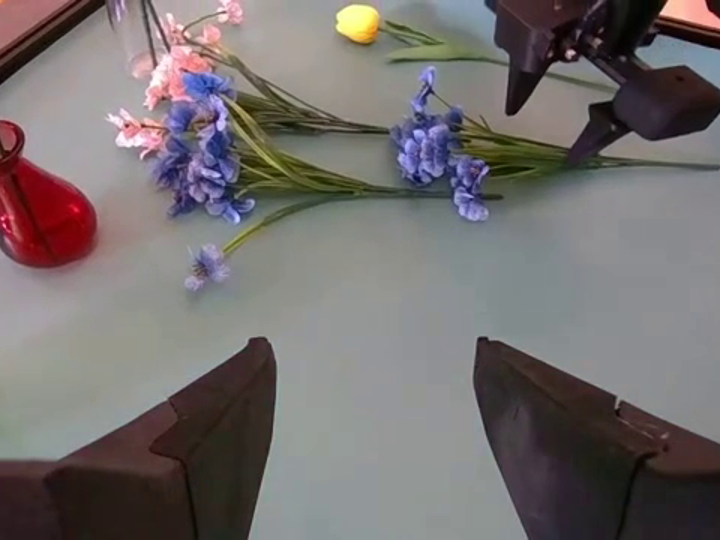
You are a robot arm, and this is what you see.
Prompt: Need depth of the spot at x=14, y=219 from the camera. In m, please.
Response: 0.311

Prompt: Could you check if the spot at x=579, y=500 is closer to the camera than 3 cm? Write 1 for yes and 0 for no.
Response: 0

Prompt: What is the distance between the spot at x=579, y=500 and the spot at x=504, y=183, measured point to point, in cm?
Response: 38.8

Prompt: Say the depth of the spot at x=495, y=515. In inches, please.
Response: 11.3

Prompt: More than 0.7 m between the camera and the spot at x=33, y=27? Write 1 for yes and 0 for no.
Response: 0

